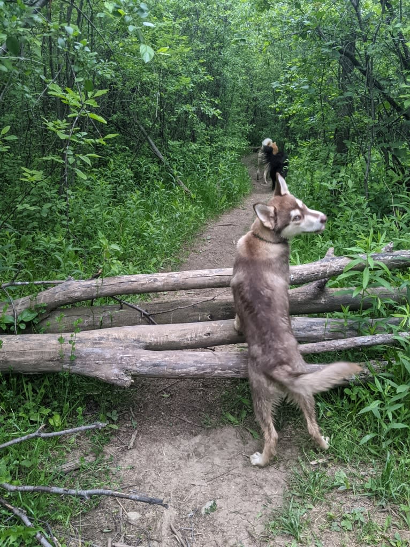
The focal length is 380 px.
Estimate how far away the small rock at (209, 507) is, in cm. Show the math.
Endpoints: (201, 511), (216, 504)
Actual size ~ 12.2 cm
Size in the image = sqrt((216 - 201)**2 + (511 - 504)**2) = 17 px
Depth = focal length * actual size / size in the image = 380 * 12.2 / 17 = 272.7 cm
